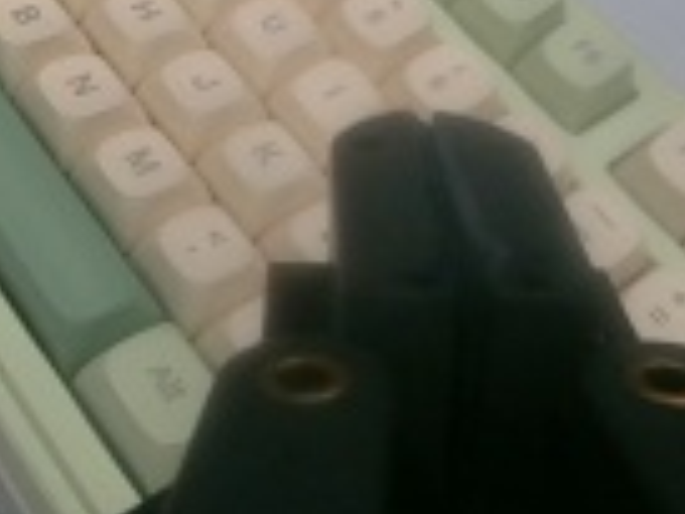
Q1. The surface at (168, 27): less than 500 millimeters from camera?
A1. yes

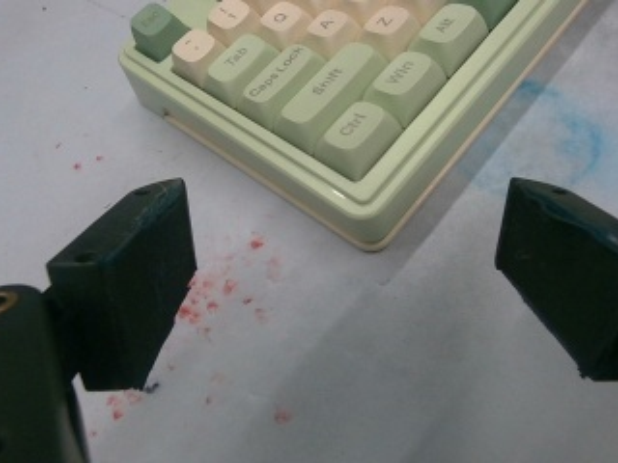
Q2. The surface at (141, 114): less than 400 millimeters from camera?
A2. yes

